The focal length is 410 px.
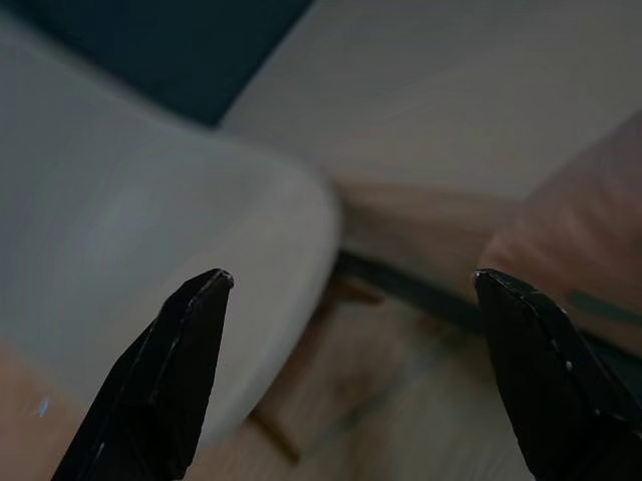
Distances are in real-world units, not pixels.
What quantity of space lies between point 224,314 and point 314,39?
0.796m

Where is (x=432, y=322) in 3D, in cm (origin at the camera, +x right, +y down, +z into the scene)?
(20.8, 16.2, 80.9)

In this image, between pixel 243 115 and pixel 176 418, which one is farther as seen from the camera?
pixel 243 115

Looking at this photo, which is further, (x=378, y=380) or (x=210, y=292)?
(x=378, y=380)

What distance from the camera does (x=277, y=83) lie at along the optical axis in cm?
77.2

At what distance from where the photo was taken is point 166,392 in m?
0.072

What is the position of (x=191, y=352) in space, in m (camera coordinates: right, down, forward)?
(-0.028, 0.023, 0.083)

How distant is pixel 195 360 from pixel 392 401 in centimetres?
75.1

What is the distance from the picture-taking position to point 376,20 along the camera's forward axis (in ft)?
2.490

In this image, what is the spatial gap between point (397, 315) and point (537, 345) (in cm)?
77.4

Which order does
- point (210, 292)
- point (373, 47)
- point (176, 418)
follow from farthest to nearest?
point (373, 47)
point (210, 292)
point (176, 418)

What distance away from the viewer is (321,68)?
0.749m

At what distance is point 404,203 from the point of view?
52.3 centimetres

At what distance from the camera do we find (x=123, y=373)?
0.072 meters

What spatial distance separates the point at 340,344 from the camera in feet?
2.785

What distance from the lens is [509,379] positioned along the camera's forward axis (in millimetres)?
93

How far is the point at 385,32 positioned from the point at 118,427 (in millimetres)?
802

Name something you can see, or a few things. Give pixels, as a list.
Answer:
- chair (130, 231)
- pillow (582, 241)
